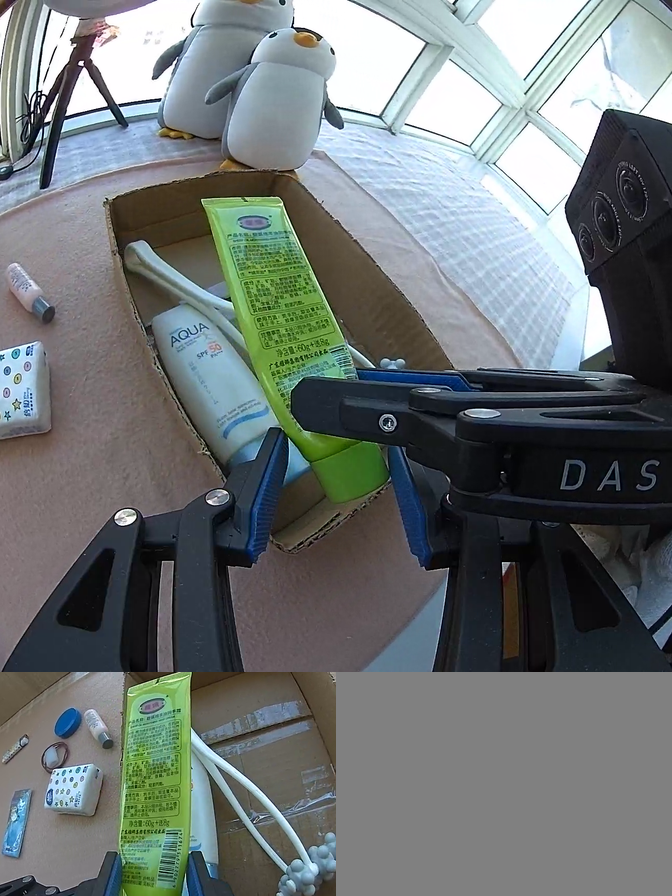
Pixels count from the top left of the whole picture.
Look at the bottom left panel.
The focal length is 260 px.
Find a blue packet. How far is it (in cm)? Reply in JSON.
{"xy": [17, 822], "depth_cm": 36.7}
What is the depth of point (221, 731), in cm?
23.8
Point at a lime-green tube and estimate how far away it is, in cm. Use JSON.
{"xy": [154, 769], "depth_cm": 12.6}
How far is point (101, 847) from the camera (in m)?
0.27
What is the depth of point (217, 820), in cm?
21.1
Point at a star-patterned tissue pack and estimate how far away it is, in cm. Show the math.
Position in the image: (74, 790)
Edges: (70, 814), (76, 765)
Apparent size = √((76 − 70)² + (814 − 765)²) = 49 px
Physical size ≈ 5.7 cm
Depth = focal length × physical size / apparent size = 260 × 5.7 / 49 = 30.2 cm
